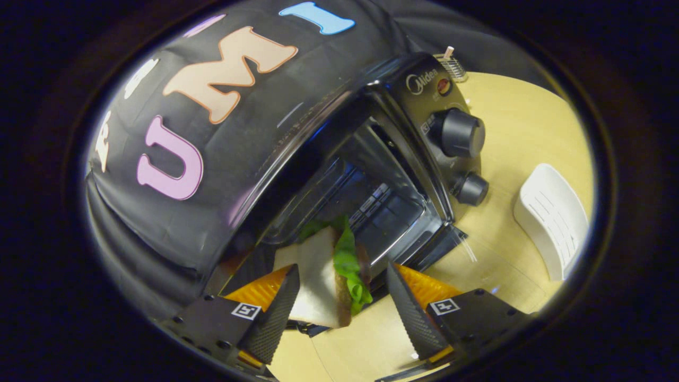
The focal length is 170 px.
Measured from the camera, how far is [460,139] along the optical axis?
78 millimetres

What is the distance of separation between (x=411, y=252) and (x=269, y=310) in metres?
0.161

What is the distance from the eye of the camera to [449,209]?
0.145 metres

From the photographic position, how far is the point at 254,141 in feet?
1.534

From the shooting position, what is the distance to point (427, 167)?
0.102 m

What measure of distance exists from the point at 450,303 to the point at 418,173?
0.317ft

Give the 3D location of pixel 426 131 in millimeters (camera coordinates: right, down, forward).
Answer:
(44, -40, 78)

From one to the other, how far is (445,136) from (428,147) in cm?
1.4

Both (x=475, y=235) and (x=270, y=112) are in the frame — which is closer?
(x=475, y=235)

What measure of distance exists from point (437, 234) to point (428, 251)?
0.024m

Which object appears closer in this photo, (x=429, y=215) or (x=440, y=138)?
(x=440, y=138)

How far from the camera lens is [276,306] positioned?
7.3 centimetres

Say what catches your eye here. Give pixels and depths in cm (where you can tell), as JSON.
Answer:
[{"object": "small wire holder", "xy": [453, 66]}, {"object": "light wooden table", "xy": [509, 132]}, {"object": "white ribbed plastic dish", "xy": [551, 223]}, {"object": "black toaster oven", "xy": [424, 101], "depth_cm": 6.7}]

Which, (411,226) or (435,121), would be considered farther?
(411,226)

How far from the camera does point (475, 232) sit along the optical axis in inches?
6.35

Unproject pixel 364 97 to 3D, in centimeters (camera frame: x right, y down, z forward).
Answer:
(0.9, -5.0, 6.3)

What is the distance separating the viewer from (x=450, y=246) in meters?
0.168

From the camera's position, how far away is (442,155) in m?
0.095
